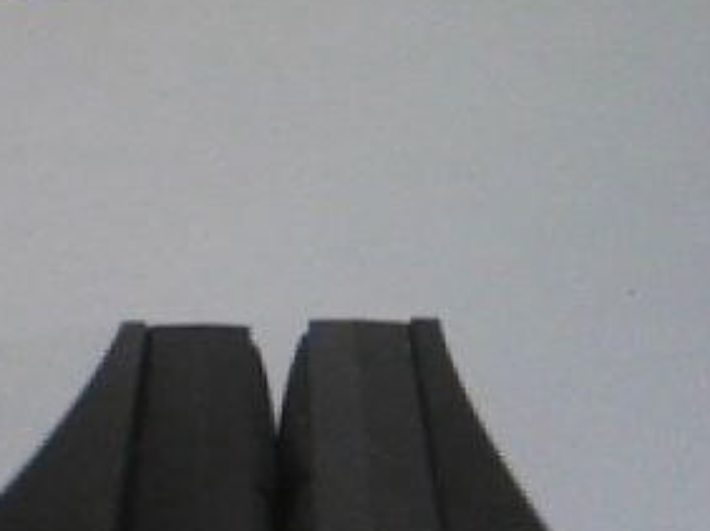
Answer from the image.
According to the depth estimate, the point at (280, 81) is 162 centimetres from the camera.
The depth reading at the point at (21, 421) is 124 centimetres.
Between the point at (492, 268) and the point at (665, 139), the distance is 30 centimetres.
